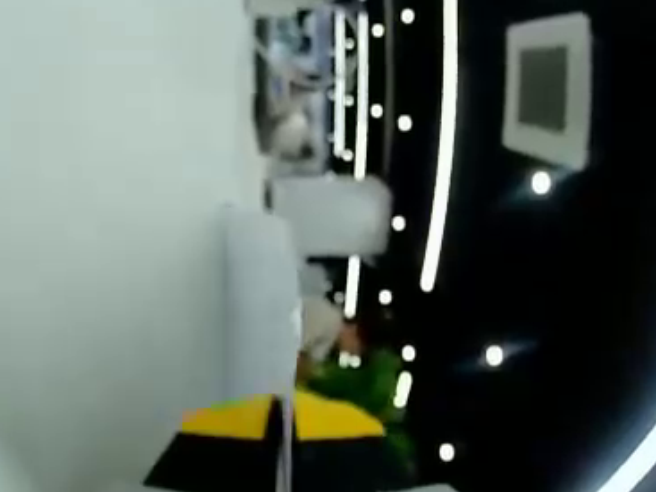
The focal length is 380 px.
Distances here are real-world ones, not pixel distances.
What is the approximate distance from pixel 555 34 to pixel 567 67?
257 mm

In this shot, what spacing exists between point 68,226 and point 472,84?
3989 mm

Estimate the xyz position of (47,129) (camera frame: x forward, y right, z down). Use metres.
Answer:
(0.055, -0.052, -0.021)

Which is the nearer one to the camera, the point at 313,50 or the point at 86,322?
the point at 86,322

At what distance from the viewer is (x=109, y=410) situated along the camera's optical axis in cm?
7.9

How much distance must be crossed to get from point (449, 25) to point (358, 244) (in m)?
3.49

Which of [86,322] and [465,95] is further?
[465,95]

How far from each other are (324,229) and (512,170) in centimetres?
327.0

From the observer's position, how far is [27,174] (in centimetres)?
5.0

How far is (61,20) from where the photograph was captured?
5.3cm

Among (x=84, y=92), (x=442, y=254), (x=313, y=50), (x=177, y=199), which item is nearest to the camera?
(x=84, y=92)

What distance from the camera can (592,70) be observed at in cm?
175.6

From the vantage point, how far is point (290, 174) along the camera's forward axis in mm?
5726

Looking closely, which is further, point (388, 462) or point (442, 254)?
point (442, 254)

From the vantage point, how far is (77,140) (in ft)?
0.22

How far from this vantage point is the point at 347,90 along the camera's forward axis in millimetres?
5609

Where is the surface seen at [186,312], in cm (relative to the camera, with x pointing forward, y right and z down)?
(16.6, -6.4, 3.1)

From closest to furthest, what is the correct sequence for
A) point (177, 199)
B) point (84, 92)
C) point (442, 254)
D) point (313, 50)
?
point (84, 92) → point (177, 199) → point (442, 254) → point (313, 50)

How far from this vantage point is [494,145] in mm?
3150

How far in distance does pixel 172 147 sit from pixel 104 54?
68 millimetres

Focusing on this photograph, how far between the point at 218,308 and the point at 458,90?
4.00 metres

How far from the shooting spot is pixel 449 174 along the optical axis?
392.2 centimetres

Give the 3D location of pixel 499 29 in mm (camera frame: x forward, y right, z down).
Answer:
(2823, 1609, -1906)
